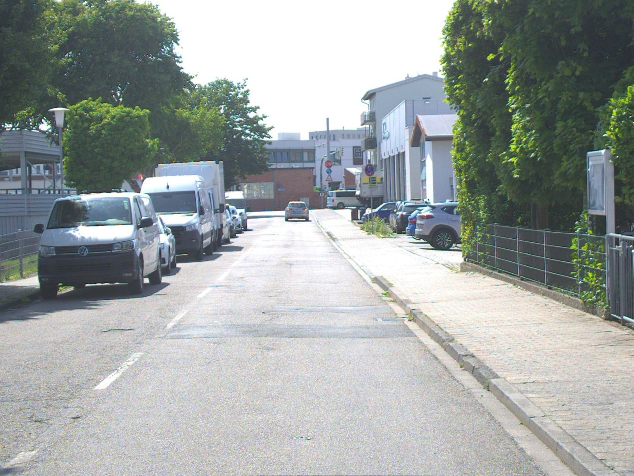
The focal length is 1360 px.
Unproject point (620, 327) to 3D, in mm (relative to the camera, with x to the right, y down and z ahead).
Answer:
(3530, 1032, 15747)

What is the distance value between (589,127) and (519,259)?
5.43 m

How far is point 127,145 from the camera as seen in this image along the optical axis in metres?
51.0

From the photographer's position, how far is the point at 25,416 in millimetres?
10598

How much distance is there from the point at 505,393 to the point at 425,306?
916 centimetres

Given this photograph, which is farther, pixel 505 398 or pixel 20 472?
pixel 505 398

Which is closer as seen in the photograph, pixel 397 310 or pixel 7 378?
pixel 7 378

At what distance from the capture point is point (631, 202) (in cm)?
1634

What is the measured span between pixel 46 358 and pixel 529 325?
5824mm

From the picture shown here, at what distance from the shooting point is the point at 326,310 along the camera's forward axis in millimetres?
20767

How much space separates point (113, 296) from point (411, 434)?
16.6 m

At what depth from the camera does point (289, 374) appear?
13055 millimetres

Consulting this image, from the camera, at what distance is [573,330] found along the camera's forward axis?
617 inches

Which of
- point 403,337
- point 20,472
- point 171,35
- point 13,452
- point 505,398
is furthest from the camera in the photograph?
point 171,35

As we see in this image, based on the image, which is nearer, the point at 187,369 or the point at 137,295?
the point at 187,369

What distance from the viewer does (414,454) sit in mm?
8779

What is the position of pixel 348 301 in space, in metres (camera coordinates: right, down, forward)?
(0.53, 1.06, 22.97)

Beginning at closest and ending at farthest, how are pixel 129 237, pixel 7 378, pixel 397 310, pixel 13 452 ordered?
pixel 13 452, pixel 7 378, pixel 397 310, pixel 129 237

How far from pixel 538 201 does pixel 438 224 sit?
2318 cm

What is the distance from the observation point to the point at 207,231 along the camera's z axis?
40097mm

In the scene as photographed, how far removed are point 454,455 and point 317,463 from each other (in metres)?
0.95

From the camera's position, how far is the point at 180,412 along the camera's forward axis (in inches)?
416

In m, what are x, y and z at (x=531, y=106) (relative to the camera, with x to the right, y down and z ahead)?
(3.38, -2.05, 21.34)
